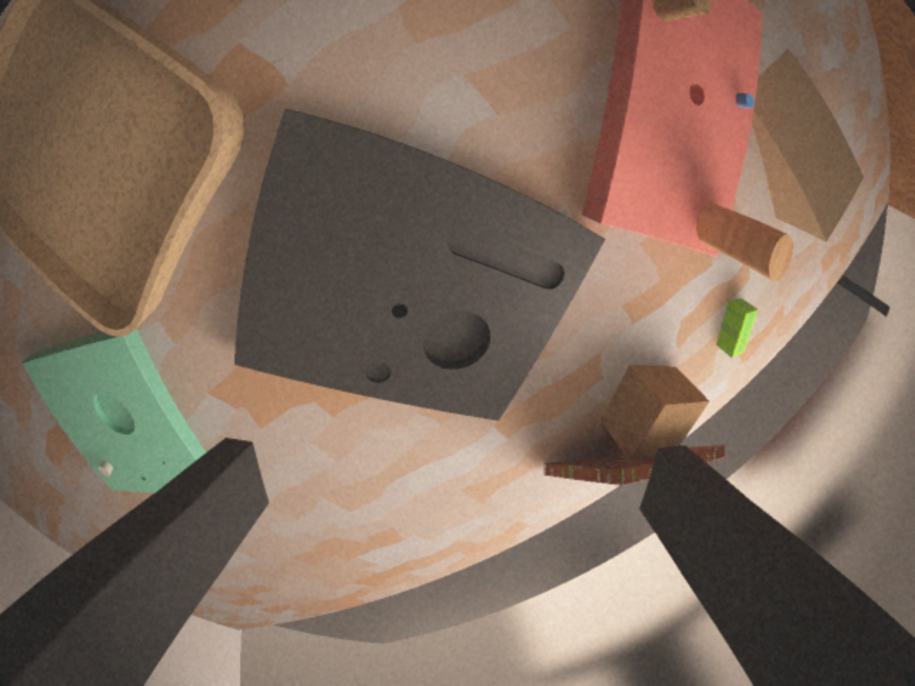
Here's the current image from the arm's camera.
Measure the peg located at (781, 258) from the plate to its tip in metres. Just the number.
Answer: 0.065
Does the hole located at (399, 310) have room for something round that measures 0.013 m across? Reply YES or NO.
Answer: NO
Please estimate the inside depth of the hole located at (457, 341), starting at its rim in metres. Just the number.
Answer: 0.009
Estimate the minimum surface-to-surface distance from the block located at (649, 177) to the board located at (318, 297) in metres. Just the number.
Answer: 0.006
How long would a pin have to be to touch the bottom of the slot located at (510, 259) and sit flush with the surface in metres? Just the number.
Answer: 0.004
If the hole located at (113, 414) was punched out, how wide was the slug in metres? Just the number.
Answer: 0.046
